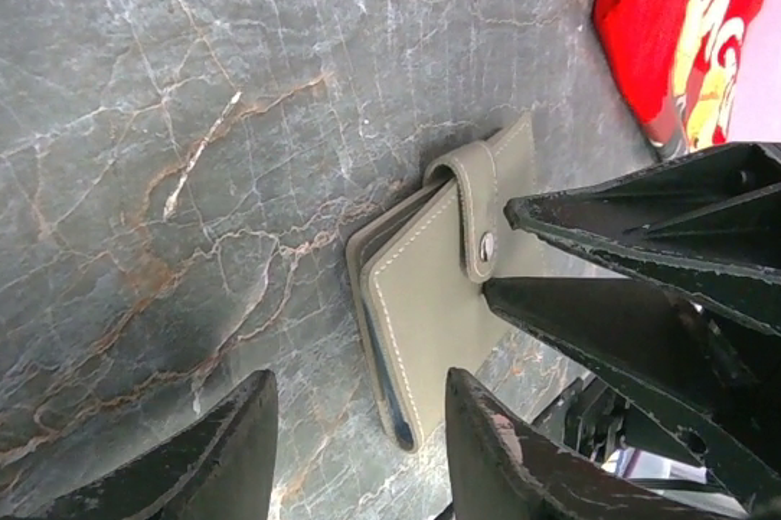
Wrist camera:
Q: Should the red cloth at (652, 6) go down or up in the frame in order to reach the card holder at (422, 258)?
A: down
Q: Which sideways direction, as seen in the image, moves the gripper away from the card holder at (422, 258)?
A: left
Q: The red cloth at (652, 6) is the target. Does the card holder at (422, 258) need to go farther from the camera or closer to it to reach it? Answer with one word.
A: farther
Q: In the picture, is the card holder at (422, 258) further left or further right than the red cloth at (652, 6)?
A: left
